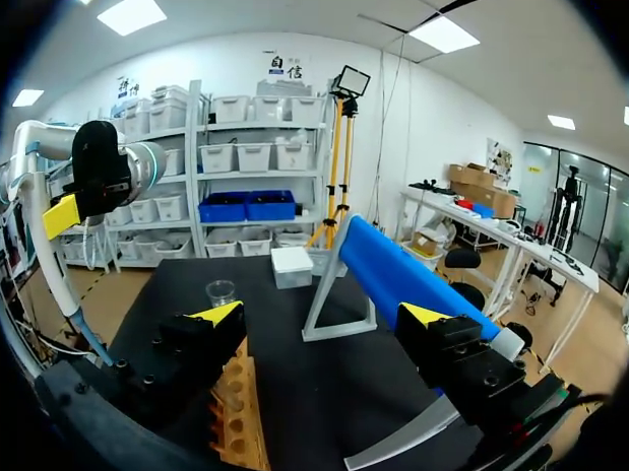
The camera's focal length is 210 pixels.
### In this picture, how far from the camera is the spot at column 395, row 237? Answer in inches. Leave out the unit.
107.2

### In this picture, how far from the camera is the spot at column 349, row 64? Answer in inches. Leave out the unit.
74.8

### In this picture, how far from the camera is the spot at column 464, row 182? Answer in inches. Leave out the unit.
95.8

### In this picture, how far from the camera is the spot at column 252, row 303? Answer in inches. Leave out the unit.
20.3

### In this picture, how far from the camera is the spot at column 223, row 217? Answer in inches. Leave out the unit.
67.5

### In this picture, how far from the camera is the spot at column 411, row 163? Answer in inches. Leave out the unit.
100.7

